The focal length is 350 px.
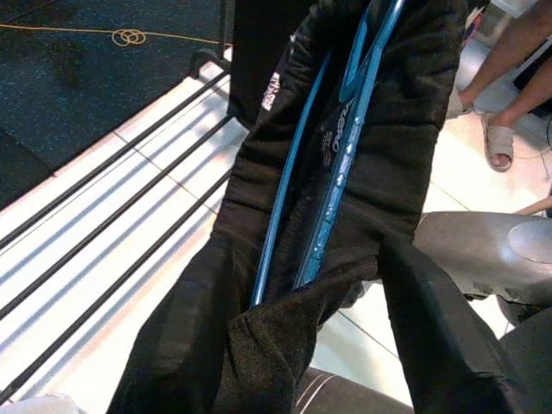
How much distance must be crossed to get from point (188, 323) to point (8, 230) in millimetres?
903

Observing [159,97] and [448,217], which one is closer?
[448,217]

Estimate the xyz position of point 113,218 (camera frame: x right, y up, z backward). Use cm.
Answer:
(-36.9, -2.6, -77.9)

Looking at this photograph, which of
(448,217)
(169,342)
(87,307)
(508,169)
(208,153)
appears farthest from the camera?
(508,169)

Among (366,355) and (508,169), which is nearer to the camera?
(366,355)

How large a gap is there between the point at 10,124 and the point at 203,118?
470mm

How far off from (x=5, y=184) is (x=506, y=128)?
62.10 inches

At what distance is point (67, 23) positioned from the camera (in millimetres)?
1012

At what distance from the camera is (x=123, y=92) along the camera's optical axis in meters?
0.967

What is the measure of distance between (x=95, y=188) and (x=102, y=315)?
30.6cm

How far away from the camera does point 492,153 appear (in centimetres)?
126.7

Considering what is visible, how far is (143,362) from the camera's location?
6.2cm

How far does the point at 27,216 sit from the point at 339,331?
2.556 ft

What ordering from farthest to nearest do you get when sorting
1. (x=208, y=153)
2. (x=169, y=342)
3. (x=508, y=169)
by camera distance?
1. (x=508, y=169)
2. (x=208, y=153)
3. (x=169, y=342)

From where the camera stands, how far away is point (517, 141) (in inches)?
54.06

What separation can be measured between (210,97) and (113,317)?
66.0 centimetres

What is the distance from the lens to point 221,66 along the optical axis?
0.982 meters

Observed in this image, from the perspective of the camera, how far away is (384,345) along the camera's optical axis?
884mm

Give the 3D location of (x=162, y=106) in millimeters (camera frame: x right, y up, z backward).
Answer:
(-330, 286, -991)

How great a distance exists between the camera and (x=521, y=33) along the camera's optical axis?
1.116 m

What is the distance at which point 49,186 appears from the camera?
0.825m

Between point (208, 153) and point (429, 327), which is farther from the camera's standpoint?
point (208, 153)

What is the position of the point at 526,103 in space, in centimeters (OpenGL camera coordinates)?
(88.5, 37.2, -124.0)
